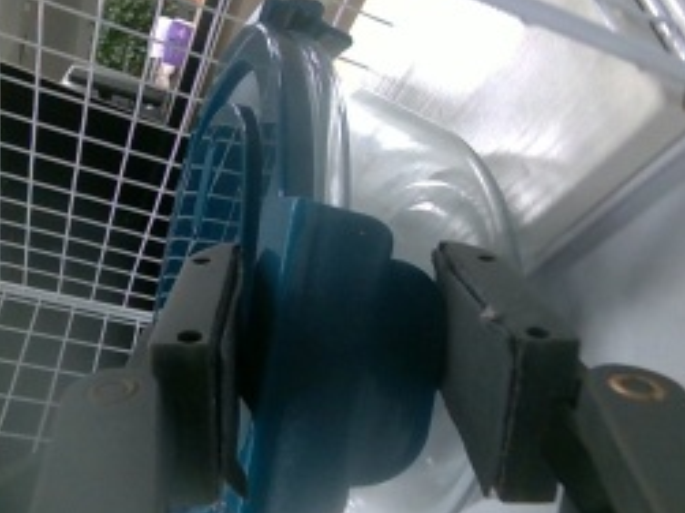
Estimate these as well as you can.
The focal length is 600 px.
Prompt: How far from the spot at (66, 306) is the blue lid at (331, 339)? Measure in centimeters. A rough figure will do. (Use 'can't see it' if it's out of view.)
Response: In the real scene, the blue lid at (331, 339) and the spot at (66, 306) are separated by 43 centimeters, point to point.

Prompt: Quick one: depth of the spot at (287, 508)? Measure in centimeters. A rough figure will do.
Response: From where the picture was taken, the spot at (287, 508) is about 8 centimeters away.

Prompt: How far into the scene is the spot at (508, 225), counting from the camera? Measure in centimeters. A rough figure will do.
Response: As far as I can tell, the spot at (508, 225) is 14 centimeters from the camera.

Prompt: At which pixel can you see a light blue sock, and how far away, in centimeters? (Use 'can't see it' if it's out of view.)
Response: can't see it

